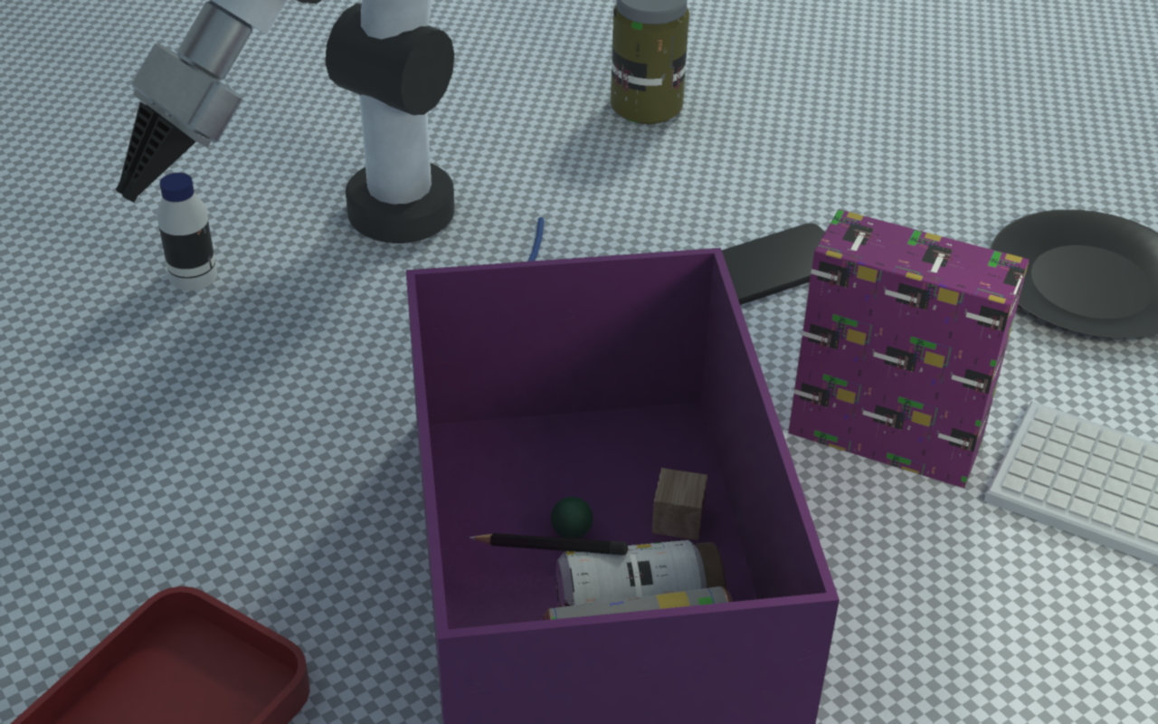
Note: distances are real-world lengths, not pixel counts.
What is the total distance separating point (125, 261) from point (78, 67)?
39.1 cm

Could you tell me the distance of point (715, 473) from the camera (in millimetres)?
1337

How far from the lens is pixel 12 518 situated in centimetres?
129.0

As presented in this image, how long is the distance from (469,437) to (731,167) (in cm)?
49.7

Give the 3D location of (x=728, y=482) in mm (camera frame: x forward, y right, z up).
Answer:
(1308, 125, -101)

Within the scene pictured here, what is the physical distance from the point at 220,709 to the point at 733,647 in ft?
1.267

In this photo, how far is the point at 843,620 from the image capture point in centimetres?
122.3

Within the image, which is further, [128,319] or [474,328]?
[128,319]

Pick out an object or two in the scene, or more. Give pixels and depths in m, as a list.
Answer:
- ball [572, 518]: 1.255 m
- plate [1086, 271]: 1.556 m

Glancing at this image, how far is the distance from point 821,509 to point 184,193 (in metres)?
0.650

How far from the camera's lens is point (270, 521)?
1.291 meters

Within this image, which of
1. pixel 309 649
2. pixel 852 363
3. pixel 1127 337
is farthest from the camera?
pixel 1127 337

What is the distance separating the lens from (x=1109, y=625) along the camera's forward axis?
122.3 cm

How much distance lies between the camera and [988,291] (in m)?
1.210

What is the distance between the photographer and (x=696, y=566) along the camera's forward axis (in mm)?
1158

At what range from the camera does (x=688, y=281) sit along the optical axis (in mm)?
1311

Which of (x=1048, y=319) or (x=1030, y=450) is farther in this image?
(x=1048, y=319)

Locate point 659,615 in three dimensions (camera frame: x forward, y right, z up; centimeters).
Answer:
(100.5, 5.2, -16.2)
